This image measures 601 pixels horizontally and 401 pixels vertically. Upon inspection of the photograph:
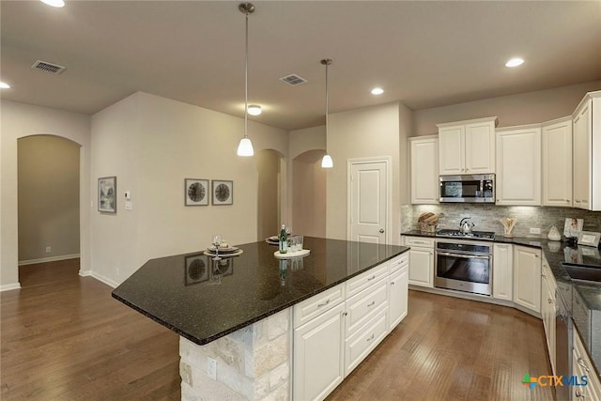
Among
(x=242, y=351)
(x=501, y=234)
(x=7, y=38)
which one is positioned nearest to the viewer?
(x=242, y=351)

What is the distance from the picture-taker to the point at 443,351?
2799 mm

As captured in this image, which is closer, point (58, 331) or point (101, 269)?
point (58, 331)

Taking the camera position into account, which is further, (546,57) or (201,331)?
(546,57)

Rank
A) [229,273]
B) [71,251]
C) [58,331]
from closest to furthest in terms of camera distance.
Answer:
[229,273] < [58,331] < [71,251]

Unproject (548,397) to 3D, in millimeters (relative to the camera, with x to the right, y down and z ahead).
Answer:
(1837, 1459, 2174)

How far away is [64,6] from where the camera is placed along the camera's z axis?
2270mm

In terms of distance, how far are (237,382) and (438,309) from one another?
3188 millimetres

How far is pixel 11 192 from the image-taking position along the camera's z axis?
4656 mm

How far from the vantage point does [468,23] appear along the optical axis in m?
2.49

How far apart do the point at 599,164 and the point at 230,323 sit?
11.6ft

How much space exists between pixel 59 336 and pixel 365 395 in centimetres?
315

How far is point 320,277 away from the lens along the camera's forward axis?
2.09 m

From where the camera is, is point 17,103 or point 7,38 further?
point 17,103

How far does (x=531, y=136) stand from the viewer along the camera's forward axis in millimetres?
3928

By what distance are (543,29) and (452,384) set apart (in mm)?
3104

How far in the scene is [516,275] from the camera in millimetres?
3785

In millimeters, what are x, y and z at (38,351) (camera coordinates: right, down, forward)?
(-2493, 1436, 2791)

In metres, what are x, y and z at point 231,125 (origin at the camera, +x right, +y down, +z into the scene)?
(-1.27, -1.38, 5.39)

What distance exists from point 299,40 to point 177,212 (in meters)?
3.16

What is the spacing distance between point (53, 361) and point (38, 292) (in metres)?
2.57

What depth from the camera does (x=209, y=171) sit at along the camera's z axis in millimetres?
5055

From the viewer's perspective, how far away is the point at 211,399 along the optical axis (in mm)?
1671
